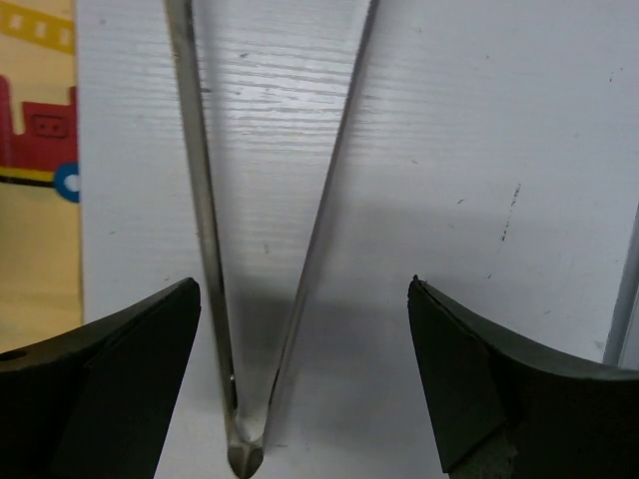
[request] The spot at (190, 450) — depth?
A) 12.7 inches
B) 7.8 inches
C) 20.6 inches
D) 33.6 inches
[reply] B
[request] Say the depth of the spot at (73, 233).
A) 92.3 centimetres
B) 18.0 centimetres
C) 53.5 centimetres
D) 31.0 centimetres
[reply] B
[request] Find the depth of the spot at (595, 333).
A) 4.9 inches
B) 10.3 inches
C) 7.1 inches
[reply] C
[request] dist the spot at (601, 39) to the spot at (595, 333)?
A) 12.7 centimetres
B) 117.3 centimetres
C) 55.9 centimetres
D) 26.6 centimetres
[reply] A
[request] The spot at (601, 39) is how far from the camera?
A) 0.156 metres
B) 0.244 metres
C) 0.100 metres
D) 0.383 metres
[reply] A
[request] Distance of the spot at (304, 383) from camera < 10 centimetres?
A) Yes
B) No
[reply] B
